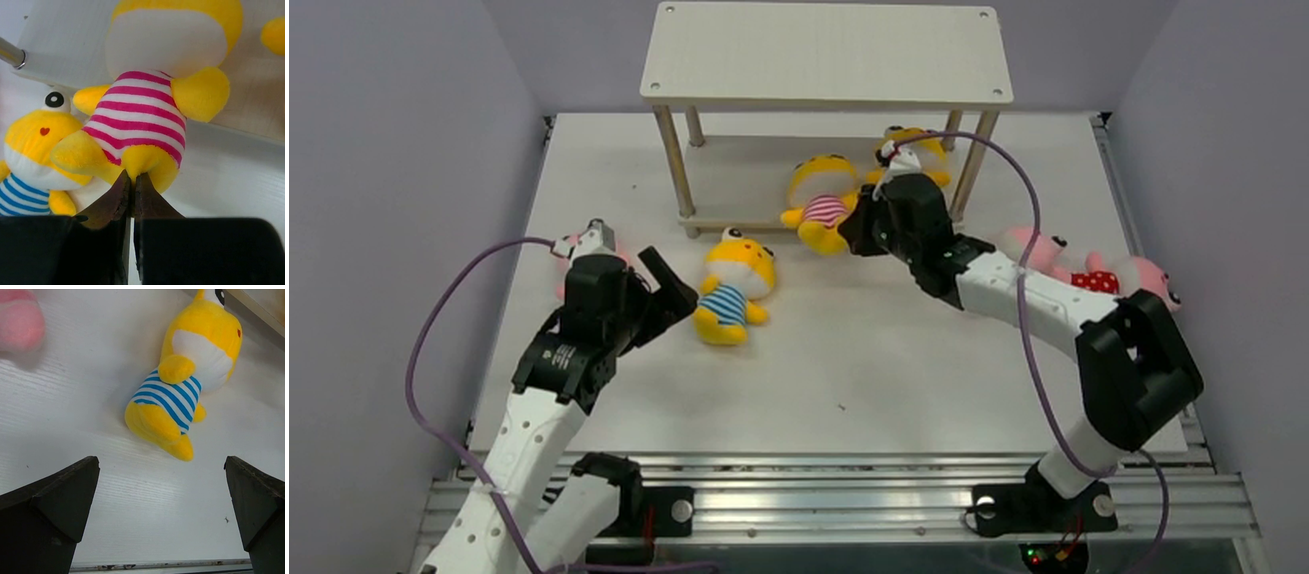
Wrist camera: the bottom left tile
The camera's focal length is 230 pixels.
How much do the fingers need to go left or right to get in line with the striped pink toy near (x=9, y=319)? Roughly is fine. 113 mm left
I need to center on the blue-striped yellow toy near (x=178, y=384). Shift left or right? right
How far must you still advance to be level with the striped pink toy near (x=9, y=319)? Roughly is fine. 92 mm
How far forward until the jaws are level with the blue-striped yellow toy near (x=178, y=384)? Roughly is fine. 112 mm
